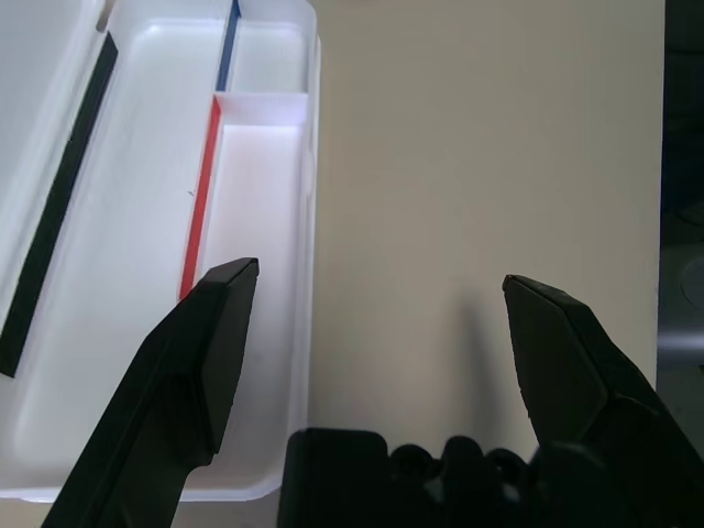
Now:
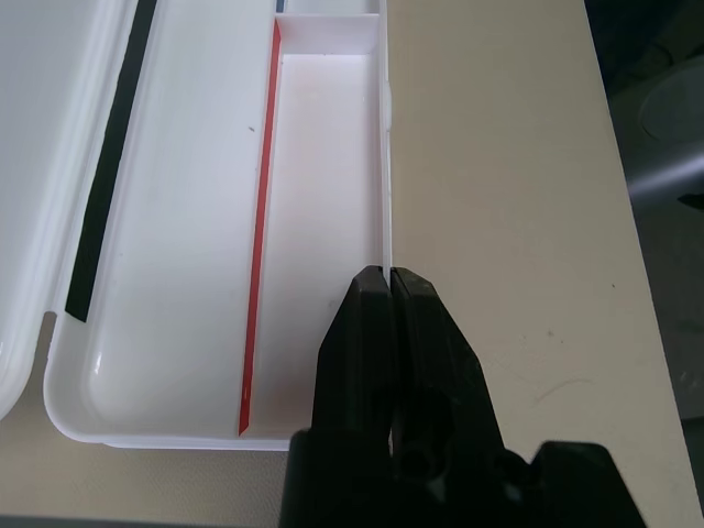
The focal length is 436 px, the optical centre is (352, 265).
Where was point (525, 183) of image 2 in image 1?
hidden
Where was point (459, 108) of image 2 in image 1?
[519, 241]
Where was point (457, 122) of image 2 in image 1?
[513, 254]
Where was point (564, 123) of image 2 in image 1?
[612, 288]
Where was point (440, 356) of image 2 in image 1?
on the gripper
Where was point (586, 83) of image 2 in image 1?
[643, 256]
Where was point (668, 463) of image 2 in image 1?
out of view
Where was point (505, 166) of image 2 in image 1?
hidden
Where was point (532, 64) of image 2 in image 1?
[598, 222]
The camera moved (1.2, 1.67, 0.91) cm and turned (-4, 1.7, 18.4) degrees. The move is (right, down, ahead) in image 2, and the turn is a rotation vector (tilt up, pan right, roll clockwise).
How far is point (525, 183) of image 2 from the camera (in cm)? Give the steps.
Match in image 1: hidden, so can't triangulate
Depth by eye ≈ 13.9 cm
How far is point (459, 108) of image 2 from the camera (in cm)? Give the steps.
Match in image 1: (519, 241)
Lens distortion: small
Corrected for the turn = (519, 241) rotated by (4, -1.7, -18.4) degrees = (485, 162)
Shift in y = 162 − 108 = 54 px
Pixels from centre = 162 − 265 = -103 px
Depth = (focal length × move down − pixels from centre × move ahead) ÷ shift = (436 × 1.67 − (-103) × 0.91) ÷ 54 = (728.12 − (-93.73)) ÷ 54 = 821.85 ÷ 54 = 15.2 cm
